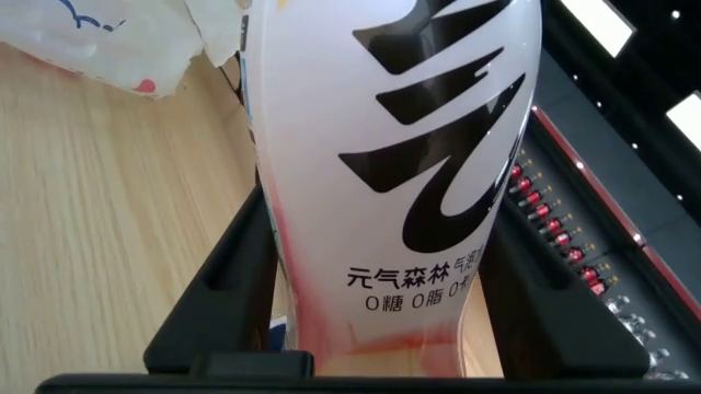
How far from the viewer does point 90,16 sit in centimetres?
20.4

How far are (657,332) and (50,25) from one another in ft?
6.798

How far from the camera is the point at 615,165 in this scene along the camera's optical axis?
1743 millimetres

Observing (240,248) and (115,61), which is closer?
(240,248)

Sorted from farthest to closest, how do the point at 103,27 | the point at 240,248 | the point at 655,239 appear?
1. the point at 655,239
2. the point at 103,27
3. the point at 240,248

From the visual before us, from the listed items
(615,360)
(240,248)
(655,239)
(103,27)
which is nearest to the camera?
(615,360)

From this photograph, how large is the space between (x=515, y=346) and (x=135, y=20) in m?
0.281

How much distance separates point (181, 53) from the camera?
28.7 cm

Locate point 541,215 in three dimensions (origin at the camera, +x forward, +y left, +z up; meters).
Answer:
(1.728, -0.933, -0.087)

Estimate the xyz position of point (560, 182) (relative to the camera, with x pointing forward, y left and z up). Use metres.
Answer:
(1.778, -1.054, 0.074)

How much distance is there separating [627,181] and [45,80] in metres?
2.128

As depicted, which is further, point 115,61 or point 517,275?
point 115,61

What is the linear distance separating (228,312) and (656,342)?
201.6 centimetres

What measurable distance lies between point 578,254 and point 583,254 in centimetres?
2.0

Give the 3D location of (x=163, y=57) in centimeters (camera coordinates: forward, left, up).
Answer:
(26.8, 14.0, 10.6)

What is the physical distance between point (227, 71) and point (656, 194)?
2.031 meters

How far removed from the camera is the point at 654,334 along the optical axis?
1.497 metres

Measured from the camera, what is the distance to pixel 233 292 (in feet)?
0.256

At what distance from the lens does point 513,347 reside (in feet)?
0.281

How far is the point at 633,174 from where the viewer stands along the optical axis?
5.663 feet

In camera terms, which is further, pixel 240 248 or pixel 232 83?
pixel 232 83

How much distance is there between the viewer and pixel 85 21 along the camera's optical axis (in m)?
0.202

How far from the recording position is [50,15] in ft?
0.617
